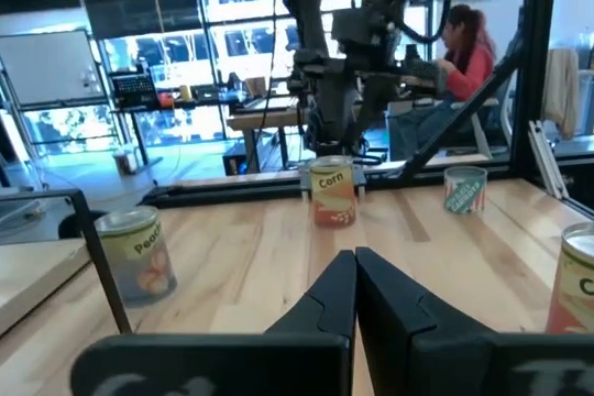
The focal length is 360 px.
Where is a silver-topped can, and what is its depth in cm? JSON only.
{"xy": [129, 227], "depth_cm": 37.5}
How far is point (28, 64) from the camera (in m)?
3.52
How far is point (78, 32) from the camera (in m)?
3.47
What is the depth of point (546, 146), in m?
0.62
